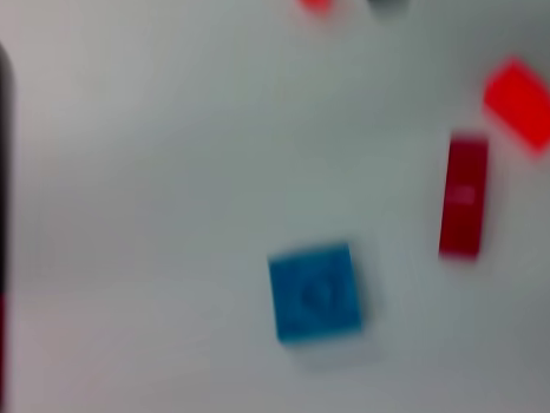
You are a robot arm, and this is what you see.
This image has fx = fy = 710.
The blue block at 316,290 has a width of 3.1cm.
